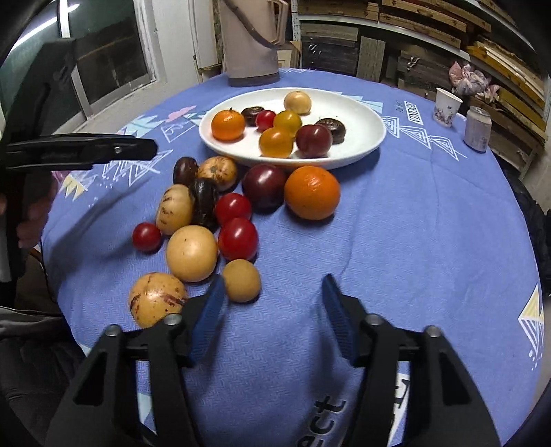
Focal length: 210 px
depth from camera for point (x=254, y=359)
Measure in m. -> Approximately 0.115 m
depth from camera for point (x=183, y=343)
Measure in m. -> Approximately 0.062 m
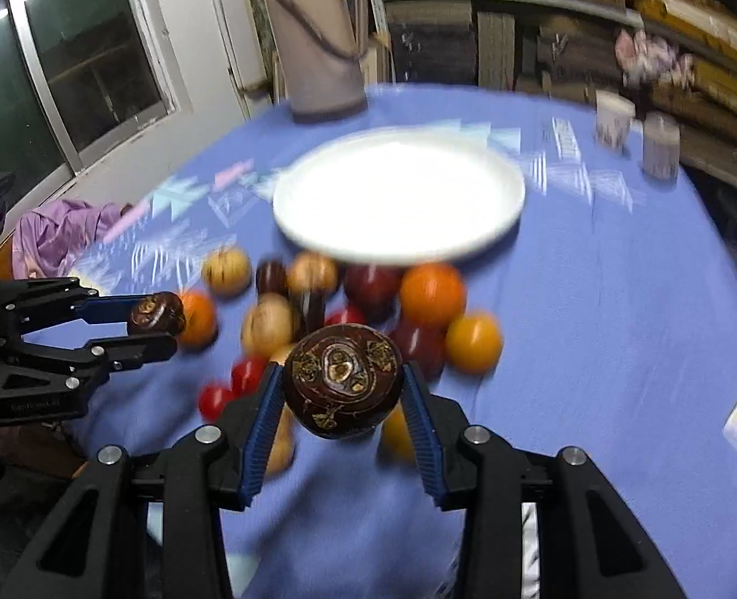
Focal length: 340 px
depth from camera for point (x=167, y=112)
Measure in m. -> Approximately 1.184 m
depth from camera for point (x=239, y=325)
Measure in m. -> Approximately 0.261 m
